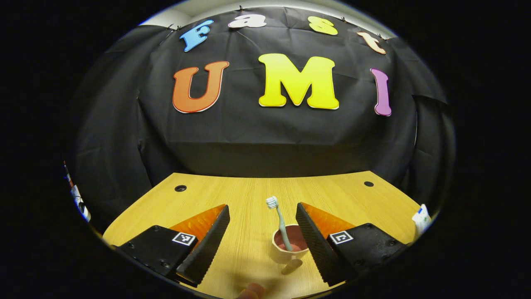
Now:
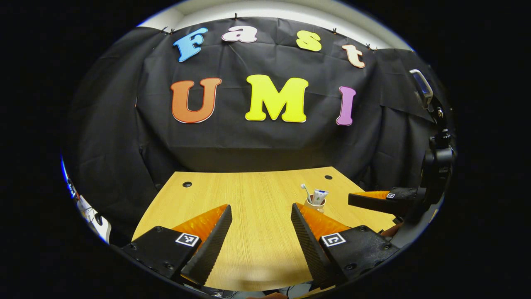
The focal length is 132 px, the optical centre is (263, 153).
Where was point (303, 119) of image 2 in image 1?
[336, 105]
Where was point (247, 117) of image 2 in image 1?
[261, 102]
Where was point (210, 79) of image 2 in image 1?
[216, 63]
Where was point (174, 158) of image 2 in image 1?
[174, 157]
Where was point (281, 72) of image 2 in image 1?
[299, 51]
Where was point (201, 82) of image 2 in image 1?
[206, 67]
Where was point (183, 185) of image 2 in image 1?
[176, 189]
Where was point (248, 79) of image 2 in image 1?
[260, 58]
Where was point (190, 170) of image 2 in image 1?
[191, 173]
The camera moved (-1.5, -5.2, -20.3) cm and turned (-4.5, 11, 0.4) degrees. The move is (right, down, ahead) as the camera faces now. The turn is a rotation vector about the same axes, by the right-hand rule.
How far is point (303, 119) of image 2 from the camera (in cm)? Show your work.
Same point in image 1: (336, 105)
Lens distortion: too large to triangulate
Depth by eye ≈ 70.3 cm
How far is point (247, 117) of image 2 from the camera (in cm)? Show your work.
Same point in image 1: (261, 102)
Lens distortion: too large to triangulate
Depth by eye ≈ 66.0 cm
